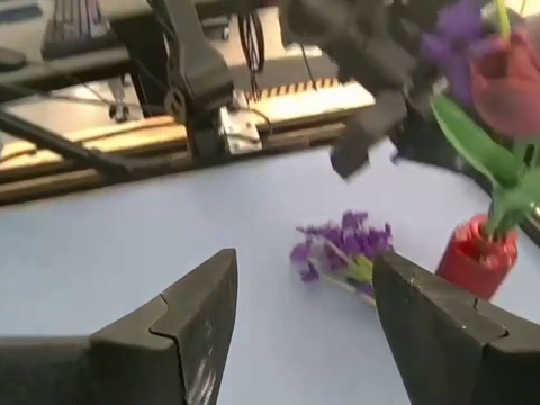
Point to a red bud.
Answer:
522,73
